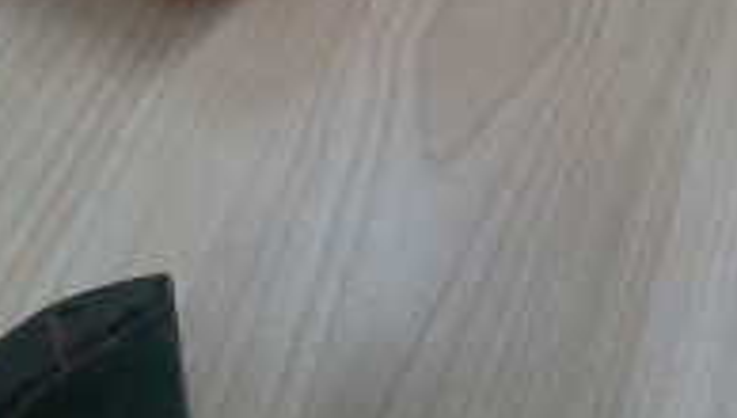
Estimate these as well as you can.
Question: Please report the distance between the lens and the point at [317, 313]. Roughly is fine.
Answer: 121 mm

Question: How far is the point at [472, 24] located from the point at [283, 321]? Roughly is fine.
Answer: 61 mm

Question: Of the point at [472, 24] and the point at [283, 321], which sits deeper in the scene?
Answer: the point at [472, 24]

